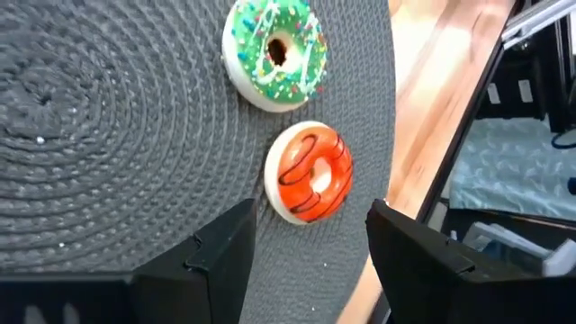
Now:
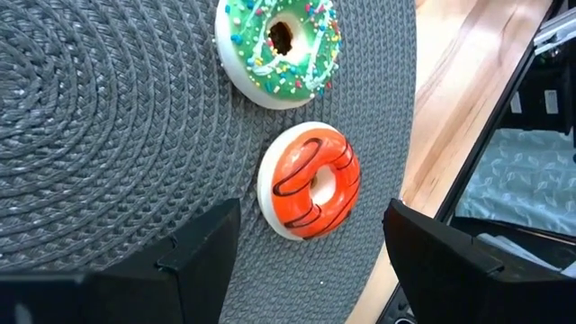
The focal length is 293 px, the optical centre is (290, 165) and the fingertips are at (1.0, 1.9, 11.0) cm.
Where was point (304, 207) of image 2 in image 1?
[305, 194]
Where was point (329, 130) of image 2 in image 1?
[323, 128]
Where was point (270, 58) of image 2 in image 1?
[270, 70]
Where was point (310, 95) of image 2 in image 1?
[304, 99]
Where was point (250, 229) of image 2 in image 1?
[260, 217]
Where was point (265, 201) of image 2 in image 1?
[271, 191]
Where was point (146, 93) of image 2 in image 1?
[169, 105]
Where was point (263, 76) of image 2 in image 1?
[265, 85]
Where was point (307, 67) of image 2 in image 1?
[300, 75]
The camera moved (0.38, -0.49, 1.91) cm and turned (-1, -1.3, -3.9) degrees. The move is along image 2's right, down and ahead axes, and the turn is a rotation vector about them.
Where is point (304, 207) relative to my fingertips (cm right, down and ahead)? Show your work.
In image 1: (305, 194)
Lens distortion: small
Without the rotation = (305, 194) rotated by (1, 1.3, 3.9) degrees = (310, 190)
Parallax in y = 190 - 207 = -17 px
Pixels from centre = 190 - 165 = 25 px
Depth = (focal length × move down - pixels from centre × move ahead) / parallax = (293 × (-0.49) - 25 × 1.91) / (-17) = (-143.57 - 47.75) / (-17) = -191.32 / (-17) = 11.3 cm
Right of the camera = (x - centre x) × depth / focal length = (304 - 290) × 11.3 / 293 = 0.5 cm
Down from the camera = (y - centre y) × depth / focal length = (207 - 165) × 11.3 / 293 = 1.6 cm
From the fingertips = (right, down, depth) - fingertips = (0.5, 1.6, 11.3) - (1.0, 1.9, 11.0) = (-0.5, -0.3, 0.3) cm
Between the fingers? yes
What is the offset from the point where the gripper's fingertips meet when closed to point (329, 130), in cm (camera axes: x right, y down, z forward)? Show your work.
In image 1: (323, 128)
Lens distortion: small
Without the rotation = (323, 128) rotated by (1, 1.3, 3.9) degrees = (332, 125)
Parallax in y = 125 - 130 = -5 px, too small to triangulate
Estimated depth ≈ 12.1 cm
Right of the camera = (x - centre x) × depth / focal length = (329 - 290) × 12.1 / 293 = 1.6 cm
Down from the camera = (y - centre y) × depth / focal length = (130 - 165) × 12.1 / 293 = -1.4 cm
From the fingertips = (right, down, depth) - fingertips = (1.6, -1.4, 12.1) - (1.0, 1.9, 11.0) = (0.6, -3.3, 1.1) cm
Between the fingers? no
